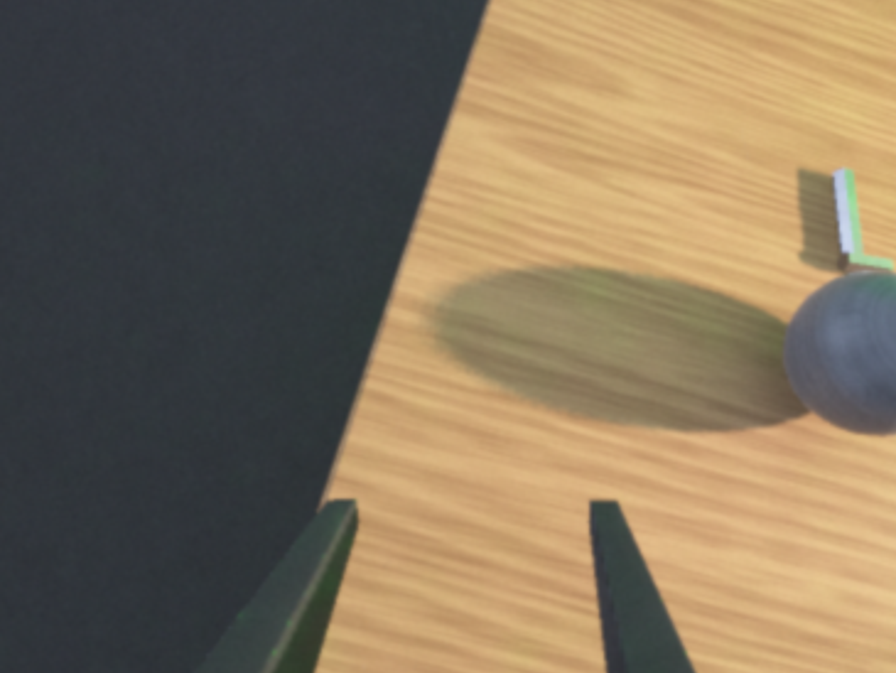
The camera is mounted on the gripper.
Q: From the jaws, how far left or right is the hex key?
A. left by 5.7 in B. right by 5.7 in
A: B
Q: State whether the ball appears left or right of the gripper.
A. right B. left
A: A
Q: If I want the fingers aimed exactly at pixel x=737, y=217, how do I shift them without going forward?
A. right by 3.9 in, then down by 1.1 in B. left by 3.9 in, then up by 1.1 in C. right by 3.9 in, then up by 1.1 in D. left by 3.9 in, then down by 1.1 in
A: C
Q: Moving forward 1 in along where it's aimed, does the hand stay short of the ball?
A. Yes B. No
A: A
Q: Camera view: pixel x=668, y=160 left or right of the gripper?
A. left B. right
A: B
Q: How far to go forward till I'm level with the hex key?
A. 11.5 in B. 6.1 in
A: B
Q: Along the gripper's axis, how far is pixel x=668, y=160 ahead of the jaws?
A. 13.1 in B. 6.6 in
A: B
